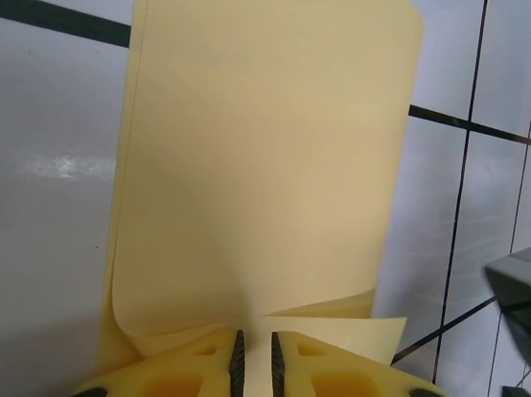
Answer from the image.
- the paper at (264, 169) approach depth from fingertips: 1.9 cm
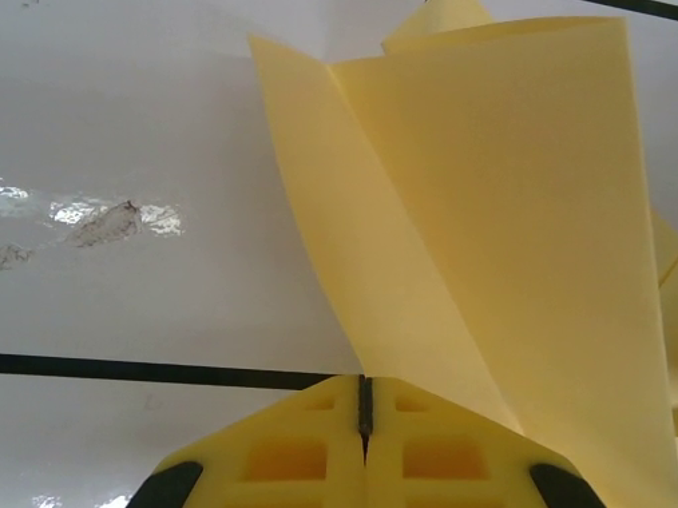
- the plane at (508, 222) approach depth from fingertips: 4.4 cm
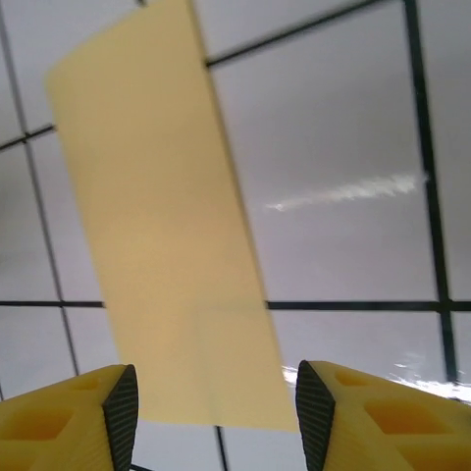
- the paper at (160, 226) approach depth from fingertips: 9.8 cm
